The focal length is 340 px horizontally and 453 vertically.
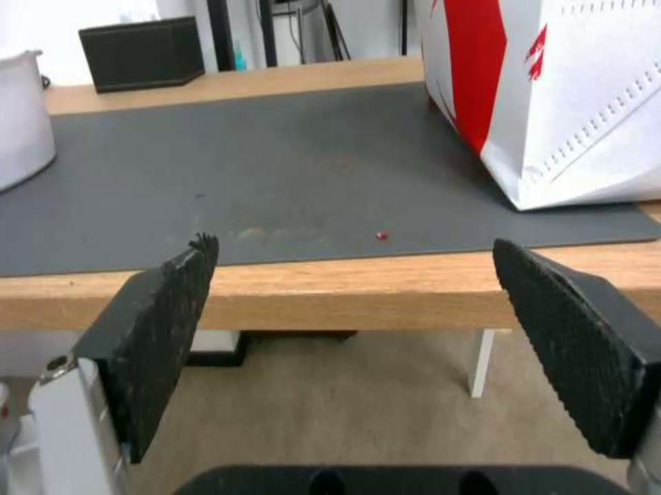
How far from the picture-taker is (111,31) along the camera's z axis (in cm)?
68.5

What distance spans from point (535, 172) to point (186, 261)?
227 mm

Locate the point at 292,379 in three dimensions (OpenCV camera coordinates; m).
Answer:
(-0.133, 0.350, 1.155)

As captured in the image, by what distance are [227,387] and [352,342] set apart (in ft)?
1.493

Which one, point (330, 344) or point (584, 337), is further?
point (330, 344)

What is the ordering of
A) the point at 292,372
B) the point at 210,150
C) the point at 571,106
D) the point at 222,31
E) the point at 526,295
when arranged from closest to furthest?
the point at 526,295, the point at 571,106, the point at 210,150, the point at 222,31, the point at 292,372

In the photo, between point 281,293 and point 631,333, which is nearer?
point 631,333

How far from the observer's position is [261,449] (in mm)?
994

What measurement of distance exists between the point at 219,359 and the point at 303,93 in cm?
89.1

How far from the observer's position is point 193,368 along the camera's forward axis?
48.01 inches

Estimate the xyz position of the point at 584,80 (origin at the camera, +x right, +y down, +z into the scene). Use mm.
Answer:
(157, -76, 206)

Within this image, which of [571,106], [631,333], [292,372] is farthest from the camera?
[292,372]

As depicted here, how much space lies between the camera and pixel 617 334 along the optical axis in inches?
2.87

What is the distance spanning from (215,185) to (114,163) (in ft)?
0.518

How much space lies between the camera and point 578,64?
0.203m

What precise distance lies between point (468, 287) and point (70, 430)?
0.197 m

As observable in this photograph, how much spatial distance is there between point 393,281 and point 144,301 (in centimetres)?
15.6

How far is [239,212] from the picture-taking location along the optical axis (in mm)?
283

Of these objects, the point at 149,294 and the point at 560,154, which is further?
the point at 560,154

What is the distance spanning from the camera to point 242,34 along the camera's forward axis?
1.197m

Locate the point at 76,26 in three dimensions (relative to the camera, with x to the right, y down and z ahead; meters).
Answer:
(-0.615, -0.394, 0.803)

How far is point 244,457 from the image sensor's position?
38.64 inches

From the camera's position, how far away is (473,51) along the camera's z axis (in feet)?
0.829
